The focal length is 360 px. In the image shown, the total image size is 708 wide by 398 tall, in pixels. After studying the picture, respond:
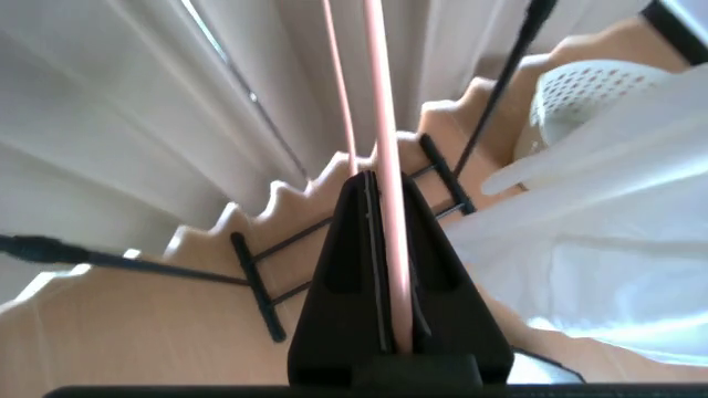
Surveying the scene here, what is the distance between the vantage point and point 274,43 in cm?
65.2

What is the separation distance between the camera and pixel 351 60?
2.539 ft

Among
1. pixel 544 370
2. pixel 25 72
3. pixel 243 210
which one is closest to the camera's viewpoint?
pixel 25 72

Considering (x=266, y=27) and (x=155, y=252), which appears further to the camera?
(x=155, y=252)

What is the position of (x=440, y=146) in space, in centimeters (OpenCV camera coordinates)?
(31.6, -18.2, 125.3)

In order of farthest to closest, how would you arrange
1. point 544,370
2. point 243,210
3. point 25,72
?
point 243,210, point 544,370, point 25,72

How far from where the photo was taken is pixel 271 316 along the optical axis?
1.146m

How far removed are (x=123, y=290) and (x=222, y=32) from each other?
106.9 cm

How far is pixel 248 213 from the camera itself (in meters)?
1.239

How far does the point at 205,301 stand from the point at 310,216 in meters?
0.452

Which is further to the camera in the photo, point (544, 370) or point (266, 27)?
point (544, 370)

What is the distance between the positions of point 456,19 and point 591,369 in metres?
1.026

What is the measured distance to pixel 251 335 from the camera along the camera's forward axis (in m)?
1.145

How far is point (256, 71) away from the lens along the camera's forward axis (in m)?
0.689

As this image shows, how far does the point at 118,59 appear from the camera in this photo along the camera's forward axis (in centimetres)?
54.1

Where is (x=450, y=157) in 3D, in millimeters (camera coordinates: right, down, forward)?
(347, -141, 1237)

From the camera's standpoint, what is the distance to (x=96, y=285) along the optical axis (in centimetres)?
126.0

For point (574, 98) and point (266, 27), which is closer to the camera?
point (266, 27)

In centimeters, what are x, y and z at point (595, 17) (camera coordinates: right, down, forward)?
(81.9, -60.5, 118.4)

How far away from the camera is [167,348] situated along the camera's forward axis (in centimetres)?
116.1

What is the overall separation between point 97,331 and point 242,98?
1.033 m

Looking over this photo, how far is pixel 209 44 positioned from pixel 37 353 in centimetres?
129.6

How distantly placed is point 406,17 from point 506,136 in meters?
0.663
